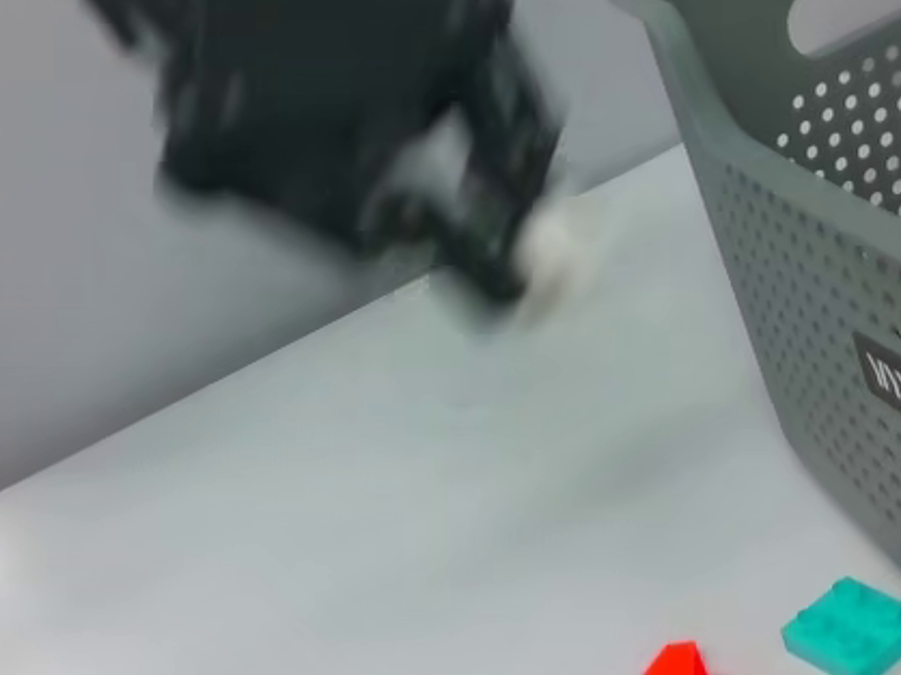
> The teal block: how wide? Reply in plain English.
3.2 centimeters, roughly.
> From where this photo was taken, how far away is the teal block? Reply in plain English.
The teal block sits about 40.5 centimeters away.
